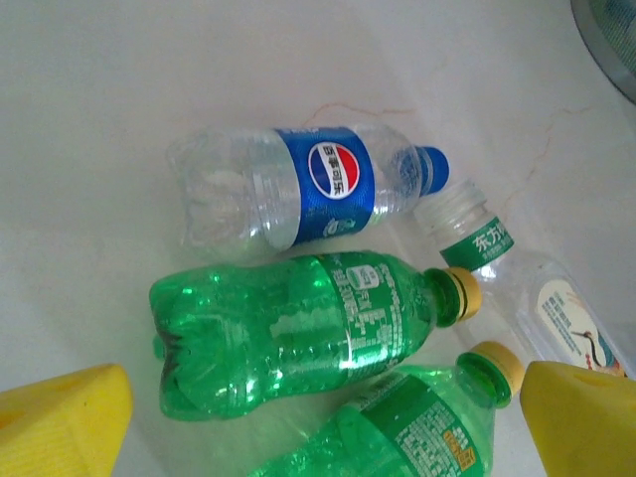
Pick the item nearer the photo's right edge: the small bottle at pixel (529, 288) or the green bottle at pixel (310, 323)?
the small bottle

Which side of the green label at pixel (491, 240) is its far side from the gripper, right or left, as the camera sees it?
right

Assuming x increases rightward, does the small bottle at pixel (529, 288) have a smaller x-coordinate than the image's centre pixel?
no

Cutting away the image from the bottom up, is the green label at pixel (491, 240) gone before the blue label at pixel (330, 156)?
yes

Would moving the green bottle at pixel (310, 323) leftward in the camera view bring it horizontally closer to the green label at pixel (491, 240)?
no

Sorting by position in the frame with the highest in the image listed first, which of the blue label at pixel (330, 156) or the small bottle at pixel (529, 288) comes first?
the blue label

